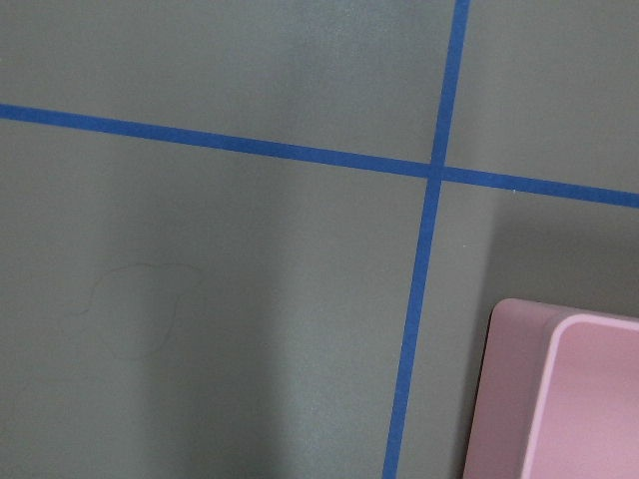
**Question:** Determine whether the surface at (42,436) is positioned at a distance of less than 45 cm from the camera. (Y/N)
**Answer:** Y.

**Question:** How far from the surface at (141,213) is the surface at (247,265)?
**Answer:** 83 mm.

